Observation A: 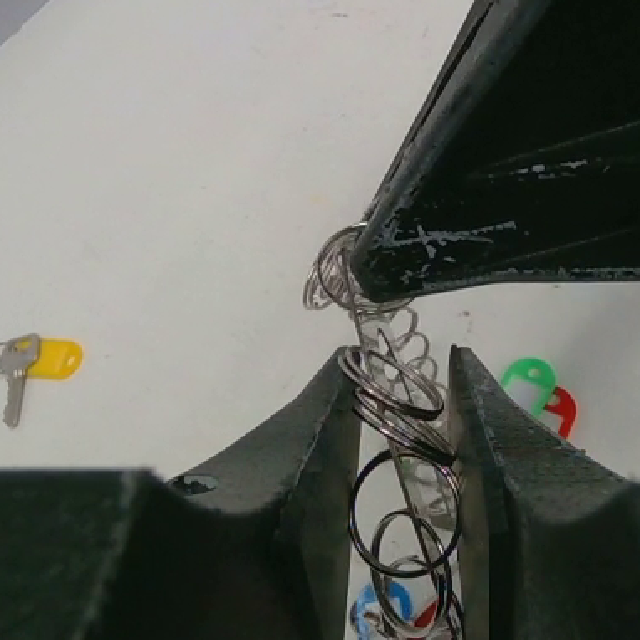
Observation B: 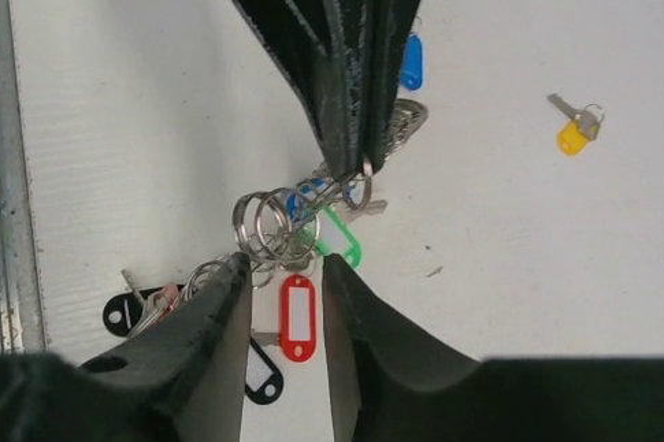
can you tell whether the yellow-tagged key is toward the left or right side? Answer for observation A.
left
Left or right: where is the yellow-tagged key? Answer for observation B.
right
